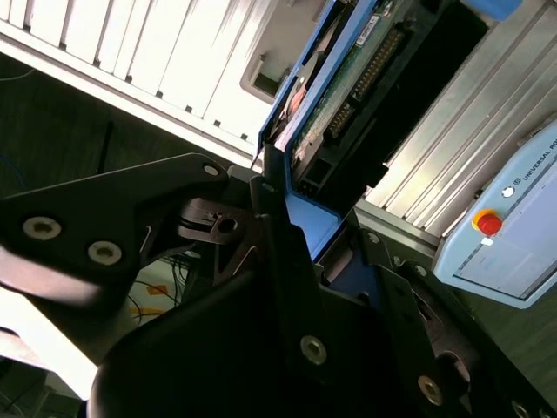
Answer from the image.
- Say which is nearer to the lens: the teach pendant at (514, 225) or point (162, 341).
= point (162, 341)
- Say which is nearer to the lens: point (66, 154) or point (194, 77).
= point (194, 77)
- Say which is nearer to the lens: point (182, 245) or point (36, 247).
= point (36, 247)
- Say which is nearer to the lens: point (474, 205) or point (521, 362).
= point (474, 205)
